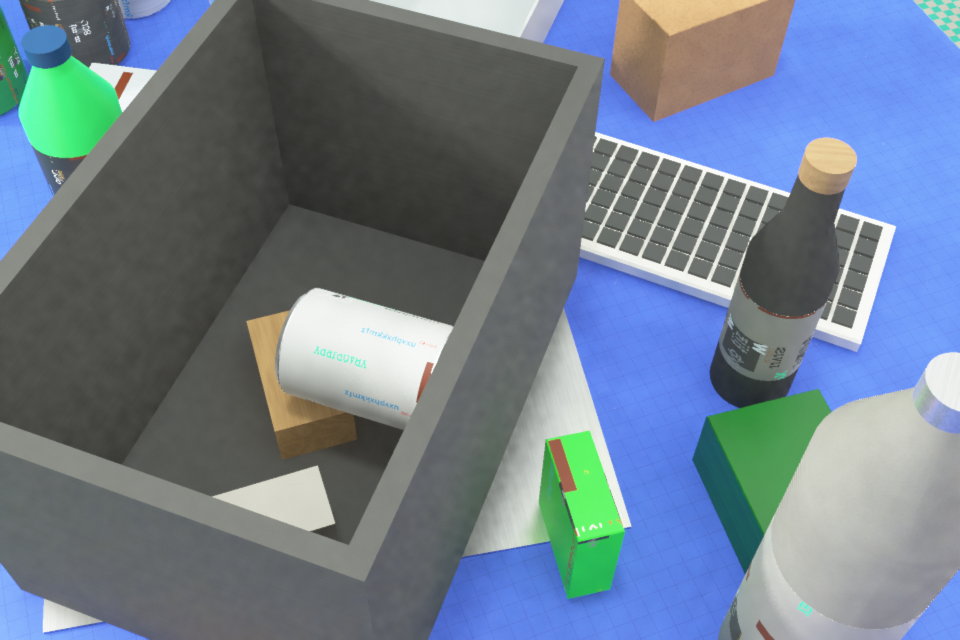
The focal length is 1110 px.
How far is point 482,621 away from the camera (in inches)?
28.27

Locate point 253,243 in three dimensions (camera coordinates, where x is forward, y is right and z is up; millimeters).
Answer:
(881, -179, 60)

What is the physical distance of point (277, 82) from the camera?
81.8 centimetres

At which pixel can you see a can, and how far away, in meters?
(357, 356), 0.702 meters

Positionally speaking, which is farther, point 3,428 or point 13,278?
point 13,278

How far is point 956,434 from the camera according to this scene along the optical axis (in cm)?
46.3

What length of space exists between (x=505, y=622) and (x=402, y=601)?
146 millimetres

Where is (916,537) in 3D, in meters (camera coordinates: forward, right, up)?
(0.490, 0.192, -0.096)

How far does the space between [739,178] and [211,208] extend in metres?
0.435

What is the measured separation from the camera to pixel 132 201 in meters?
0.691

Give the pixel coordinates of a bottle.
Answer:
(784, 283)

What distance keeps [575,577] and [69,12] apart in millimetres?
651

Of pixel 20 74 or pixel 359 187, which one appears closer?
pixel 359 187

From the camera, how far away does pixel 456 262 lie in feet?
2.924

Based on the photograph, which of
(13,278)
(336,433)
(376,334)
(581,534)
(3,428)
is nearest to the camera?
(3,428)

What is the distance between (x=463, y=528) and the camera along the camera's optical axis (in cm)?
71.4

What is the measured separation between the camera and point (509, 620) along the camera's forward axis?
71.9 cm

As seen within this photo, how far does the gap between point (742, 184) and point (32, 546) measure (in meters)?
0.607

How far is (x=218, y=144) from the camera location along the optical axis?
0.777 m
